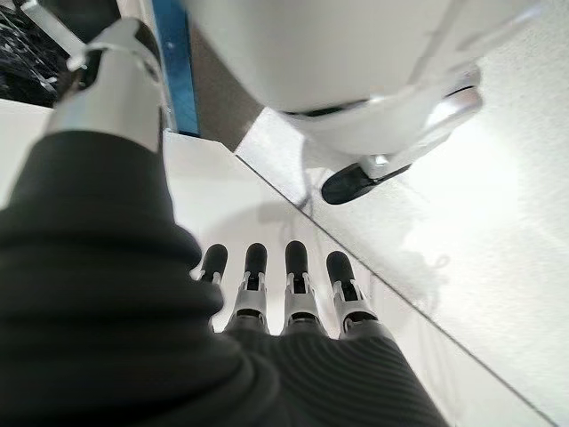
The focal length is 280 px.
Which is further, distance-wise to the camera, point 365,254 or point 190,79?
point 365,254

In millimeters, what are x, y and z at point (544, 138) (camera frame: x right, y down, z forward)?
(446, -94, 456)

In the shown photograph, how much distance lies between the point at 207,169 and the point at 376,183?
318mm

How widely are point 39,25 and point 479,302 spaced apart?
94.3cm

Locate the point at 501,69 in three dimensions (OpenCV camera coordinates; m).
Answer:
(0.391, -0.211, 0.473)

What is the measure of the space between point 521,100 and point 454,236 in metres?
0.24

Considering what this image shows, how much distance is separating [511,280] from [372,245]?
0.23m

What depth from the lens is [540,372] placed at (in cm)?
47.8

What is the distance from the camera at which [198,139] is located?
485 millimetres

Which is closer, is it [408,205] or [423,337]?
[423,337]

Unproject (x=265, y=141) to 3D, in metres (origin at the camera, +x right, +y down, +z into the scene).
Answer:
(0.000, -0.126, 0.628)

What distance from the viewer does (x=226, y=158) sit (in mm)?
478

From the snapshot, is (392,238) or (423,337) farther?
(392,238)

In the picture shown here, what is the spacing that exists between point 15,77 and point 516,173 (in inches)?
35.07

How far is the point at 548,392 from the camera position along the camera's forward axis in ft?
1.55

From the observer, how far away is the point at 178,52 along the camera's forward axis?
365 mm

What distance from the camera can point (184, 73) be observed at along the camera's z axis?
39.2cm

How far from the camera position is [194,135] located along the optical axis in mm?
483

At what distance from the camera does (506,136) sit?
47.7 centimetres

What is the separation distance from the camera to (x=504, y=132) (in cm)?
47.8

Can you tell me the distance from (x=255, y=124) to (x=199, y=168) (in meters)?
0.29
